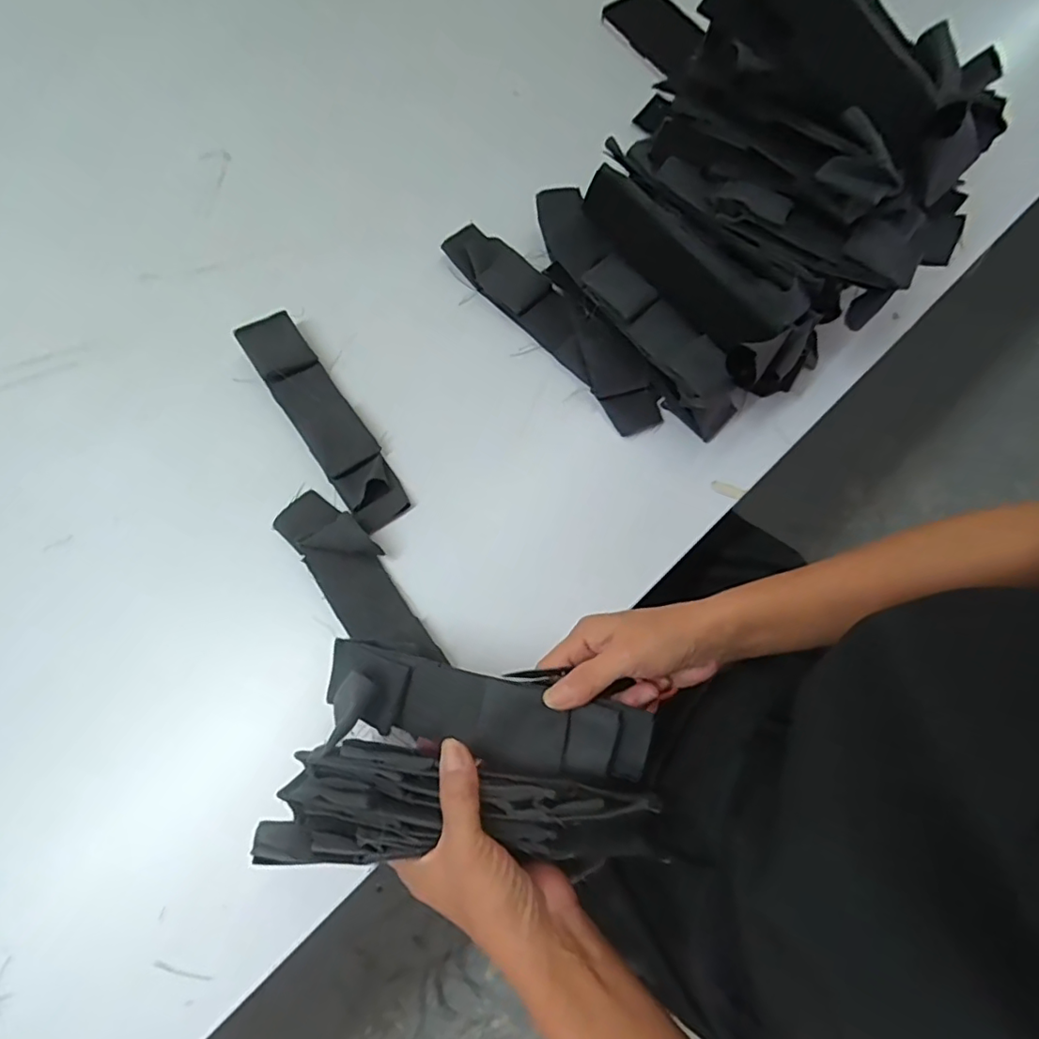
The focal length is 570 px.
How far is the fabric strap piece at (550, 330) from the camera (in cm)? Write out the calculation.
Opposite edges: (463, 228), (660, 423)
Actual size: about 23.8 cm
Size in the image = sqrt((660 - 463)^2 + (423 - 228)^2) = 277 px
Depth = focal length * actual size / size in the image = 570 * 23.8 / 277 = 49.0 cm
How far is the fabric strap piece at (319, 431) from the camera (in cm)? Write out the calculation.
Opposite edges: (258, 319), (393, 521)
Actual size: about 19.3 cm
Size in the image = sqrt((393 - 258)^2 + (521 - 319)^2) = 243 px
Depth = focal length * actual size / size in the image = 570 * 19.3 / 243 = 45.3 cm
